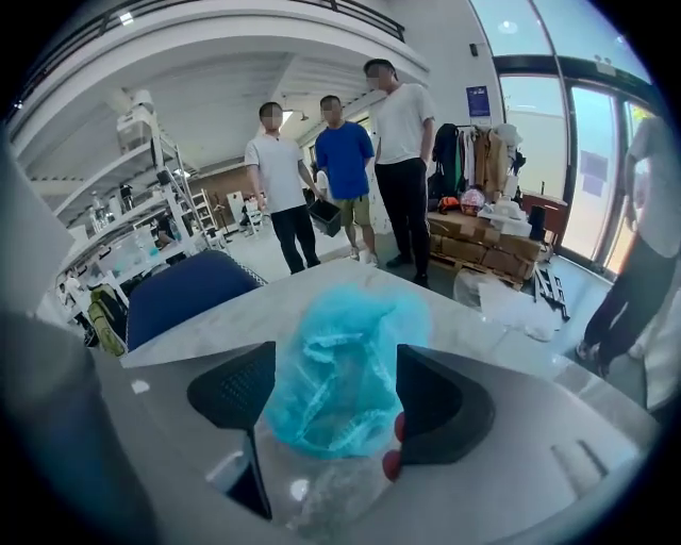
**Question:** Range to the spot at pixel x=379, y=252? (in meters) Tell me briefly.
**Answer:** Estimated at 1.93 metres.

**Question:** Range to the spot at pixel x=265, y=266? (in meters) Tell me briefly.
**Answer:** Estimated at 2.43 metres.

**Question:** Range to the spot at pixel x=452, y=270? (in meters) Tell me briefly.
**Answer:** Estimated at 1.33 metres.

